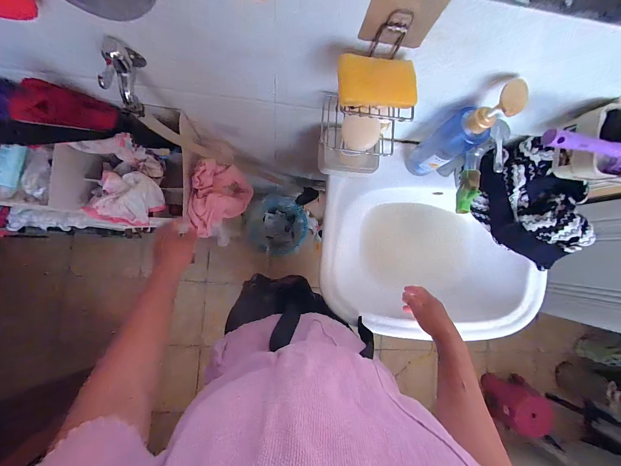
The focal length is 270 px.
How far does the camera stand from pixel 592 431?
142.9 centimetres

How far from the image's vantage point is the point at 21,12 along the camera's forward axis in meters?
0.30

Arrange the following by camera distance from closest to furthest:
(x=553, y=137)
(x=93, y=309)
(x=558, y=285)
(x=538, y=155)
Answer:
(x=553, y=137) → (x=538, y=155) → (x=558, y=285) → (x=93, y=309)

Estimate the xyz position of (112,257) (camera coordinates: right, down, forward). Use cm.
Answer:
(-106.1, 13.3, 144.5)

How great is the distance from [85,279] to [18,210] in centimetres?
95.3

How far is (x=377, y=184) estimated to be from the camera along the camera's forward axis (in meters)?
0.66

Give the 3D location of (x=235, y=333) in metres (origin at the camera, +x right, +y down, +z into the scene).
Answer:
(-0.134, 0.179, 0.481)

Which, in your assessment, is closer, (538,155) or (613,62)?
(613,62)

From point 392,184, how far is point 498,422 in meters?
1.65

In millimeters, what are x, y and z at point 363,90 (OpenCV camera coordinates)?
(67, -179, 338)

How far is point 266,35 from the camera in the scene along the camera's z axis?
39.9 centimetres

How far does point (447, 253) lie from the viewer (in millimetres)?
736

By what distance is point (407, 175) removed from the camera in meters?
0.66

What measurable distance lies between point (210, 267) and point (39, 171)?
34.32 inches

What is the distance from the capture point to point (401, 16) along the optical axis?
0.30 m

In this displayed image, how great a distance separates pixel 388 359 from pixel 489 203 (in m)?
1.09

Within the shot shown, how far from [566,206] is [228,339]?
78.3 cm

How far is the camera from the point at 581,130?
43.5 centimetres

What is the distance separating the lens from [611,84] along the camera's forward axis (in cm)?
44.2

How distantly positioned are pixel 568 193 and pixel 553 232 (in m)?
0.12

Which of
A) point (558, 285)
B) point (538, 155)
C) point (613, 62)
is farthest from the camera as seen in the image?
point (558, 285)

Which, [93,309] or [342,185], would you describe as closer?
[342,185]

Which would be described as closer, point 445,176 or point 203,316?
point 445,176
